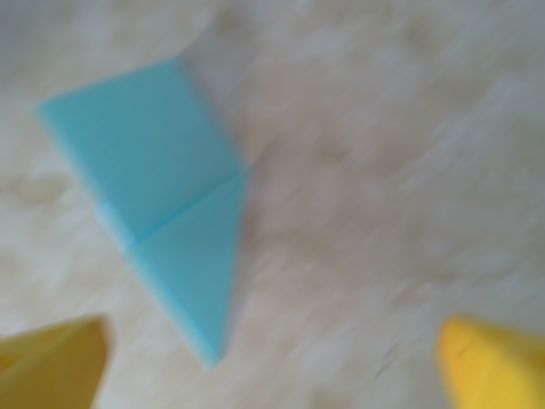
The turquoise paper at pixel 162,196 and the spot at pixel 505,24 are 12.8 in apart.
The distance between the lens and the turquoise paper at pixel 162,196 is 8.6 in.
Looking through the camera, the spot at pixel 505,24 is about 11.5 in away.
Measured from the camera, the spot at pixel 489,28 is 11.4 in away.
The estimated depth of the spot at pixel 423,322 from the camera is 9.2 in.
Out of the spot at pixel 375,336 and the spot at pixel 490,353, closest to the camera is the spot at pixel 490,353.
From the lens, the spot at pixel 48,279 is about 8.9 in away.
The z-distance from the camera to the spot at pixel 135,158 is 8.5 in.
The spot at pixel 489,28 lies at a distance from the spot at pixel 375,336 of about 11.0 in.
